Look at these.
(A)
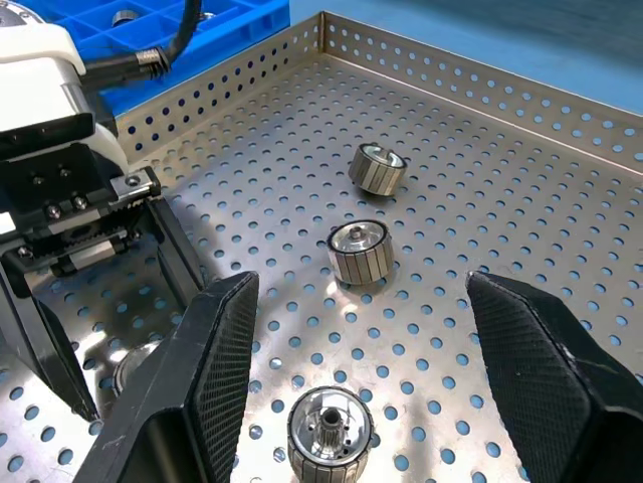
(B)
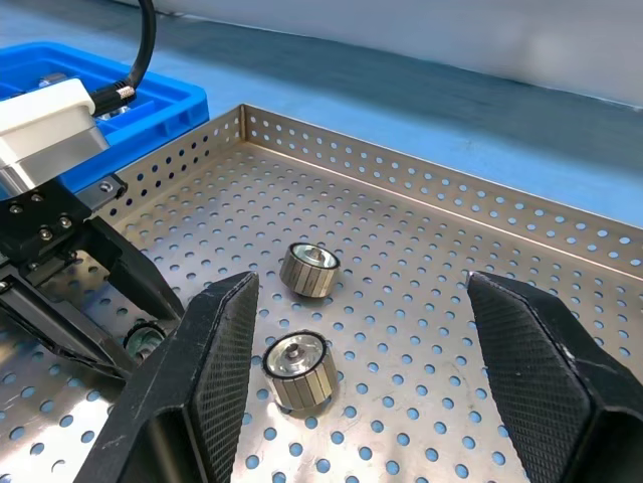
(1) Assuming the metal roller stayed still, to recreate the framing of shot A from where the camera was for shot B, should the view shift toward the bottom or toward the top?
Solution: Toward the bottom.
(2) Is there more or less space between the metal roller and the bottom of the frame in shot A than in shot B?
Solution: More.
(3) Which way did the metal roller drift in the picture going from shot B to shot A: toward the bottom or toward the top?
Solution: Toward the top.
